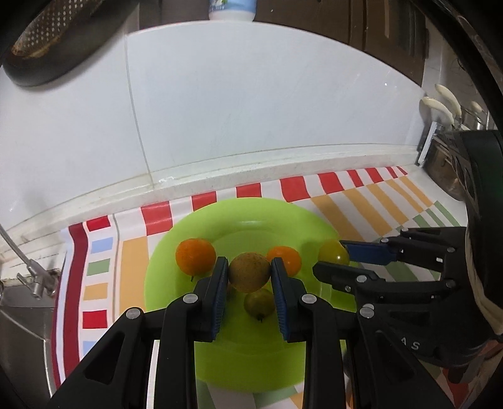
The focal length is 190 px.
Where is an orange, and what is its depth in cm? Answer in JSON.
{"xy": [290, 257], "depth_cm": 17.7}
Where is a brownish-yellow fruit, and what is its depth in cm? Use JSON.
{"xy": [248, 270], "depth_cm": 10.7}
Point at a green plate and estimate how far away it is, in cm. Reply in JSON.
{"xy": [248, 357], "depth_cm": 12.7}
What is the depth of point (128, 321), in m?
0.058
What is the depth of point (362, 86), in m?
0.235
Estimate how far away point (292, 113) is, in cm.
24.1
